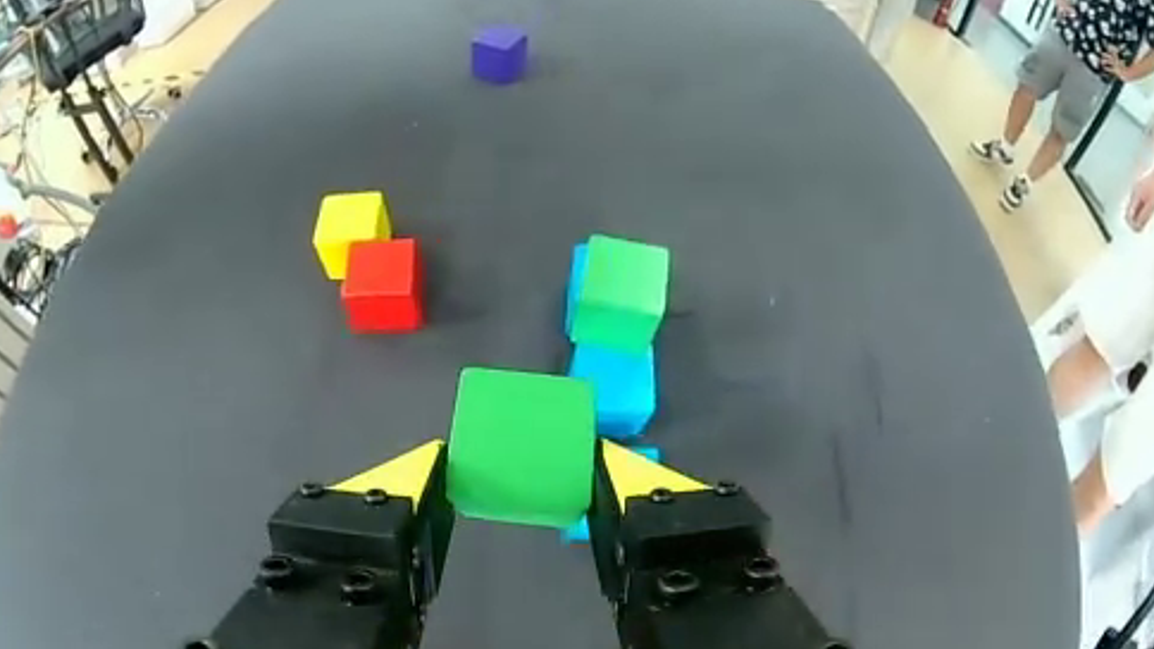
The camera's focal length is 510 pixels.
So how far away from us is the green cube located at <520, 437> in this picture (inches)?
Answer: The depth is 3.7 in.
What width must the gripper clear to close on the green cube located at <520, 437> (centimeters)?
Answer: 2.8 cm, roughly.
